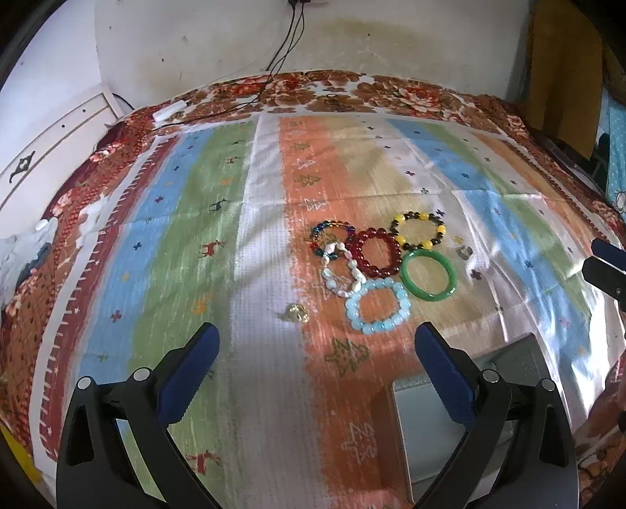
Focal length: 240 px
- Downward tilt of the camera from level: 50°
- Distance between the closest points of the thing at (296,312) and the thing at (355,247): 79 millimeters
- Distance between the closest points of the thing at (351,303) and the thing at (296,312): 37 millimeters
